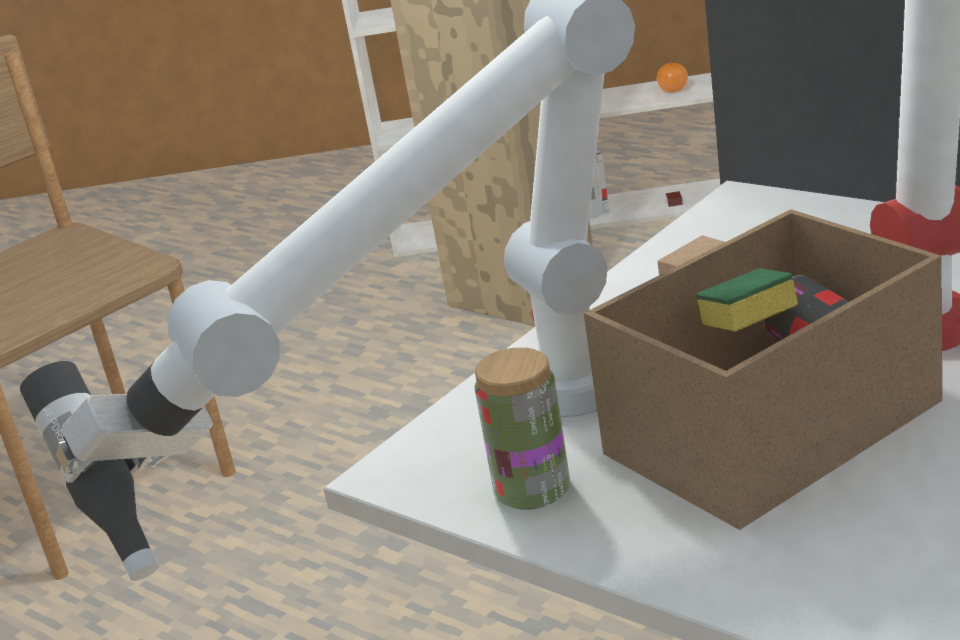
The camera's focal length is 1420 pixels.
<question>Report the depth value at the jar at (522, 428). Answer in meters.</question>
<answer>roughly 1.38 meters</answer>
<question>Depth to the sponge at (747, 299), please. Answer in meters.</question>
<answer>roughly 1.43 meters</answer>
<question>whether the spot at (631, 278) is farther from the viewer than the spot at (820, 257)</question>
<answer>yes</answer>
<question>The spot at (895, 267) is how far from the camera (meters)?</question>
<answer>roughly 1.46 meters</answer>
